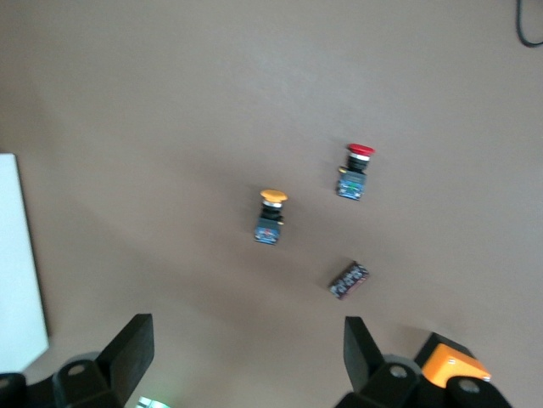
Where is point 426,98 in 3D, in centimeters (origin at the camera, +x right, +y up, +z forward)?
(22.2, 15.6, 47.5)

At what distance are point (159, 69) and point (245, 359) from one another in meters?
0.508

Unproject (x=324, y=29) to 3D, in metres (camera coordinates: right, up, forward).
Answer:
(0.072, 0.250, 0.464)

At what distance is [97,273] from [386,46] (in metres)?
0.593

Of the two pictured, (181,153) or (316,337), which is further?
(316,337)

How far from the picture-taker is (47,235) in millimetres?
563

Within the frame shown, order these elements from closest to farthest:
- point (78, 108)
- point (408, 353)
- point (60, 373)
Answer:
point (60, 373) < point (78, 108) < point (408, 353)

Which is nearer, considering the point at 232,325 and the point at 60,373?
the point at 60,373

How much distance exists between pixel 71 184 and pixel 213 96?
0.919 feet

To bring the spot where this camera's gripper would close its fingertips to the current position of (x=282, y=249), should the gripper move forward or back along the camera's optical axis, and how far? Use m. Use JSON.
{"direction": "forward", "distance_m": 0.376}

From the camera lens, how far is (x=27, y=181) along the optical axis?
0.543 metres

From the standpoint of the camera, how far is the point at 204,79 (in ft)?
1.608

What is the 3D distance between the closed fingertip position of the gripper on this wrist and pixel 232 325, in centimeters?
44.3

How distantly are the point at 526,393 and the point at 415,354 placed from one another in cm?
20.4

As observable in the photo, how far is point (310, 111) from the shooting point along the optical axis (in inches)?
19.30

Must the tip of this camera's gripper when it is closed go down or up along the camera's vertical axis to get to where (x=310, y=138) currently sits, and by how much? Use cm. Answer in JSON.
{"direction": "up", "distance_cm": 16.0}

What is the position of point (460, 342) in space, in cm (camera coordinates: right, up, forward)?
(31.8, -23.5, 55.5)

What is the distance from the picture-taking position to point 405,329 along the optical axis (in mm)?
556

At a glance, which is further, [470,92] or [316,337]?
[316,337]

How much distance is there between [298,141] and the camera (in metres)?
0.501

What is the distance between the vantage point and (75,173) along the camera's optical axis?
53.5 centimetres

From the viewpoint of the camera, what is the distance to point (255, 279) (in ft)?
1.819

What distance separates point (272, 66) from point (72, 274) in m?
0.489

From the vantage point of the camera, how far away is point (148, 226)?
54.7cm

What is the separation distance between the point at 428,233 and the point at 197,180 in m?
0.377

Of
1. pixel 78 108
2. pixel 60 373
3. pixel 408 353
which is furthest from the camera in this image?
pixel 408 353

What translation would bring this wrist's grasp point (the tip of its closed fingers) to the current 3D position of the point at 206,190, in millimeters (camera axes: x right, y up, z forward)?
(-97, 83, 363)
